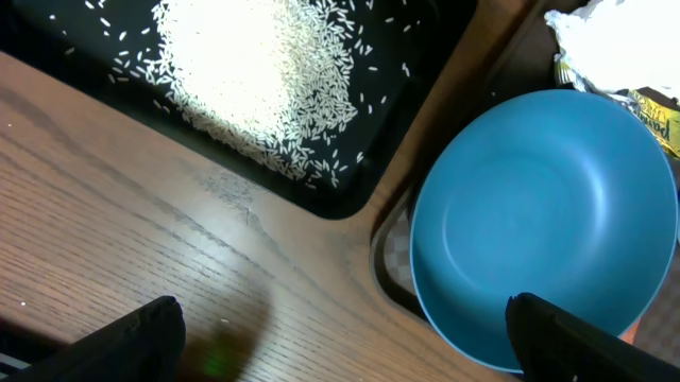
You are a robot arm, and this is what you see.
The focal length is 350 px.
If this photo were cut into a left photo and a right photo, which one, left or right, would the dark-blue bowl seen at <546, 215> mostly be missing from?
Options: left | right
left
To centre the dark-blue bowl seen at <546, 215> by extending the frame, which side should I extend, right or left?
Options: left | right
right
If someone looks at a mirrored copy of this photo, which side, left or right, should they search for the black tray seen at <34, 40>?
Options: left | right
right
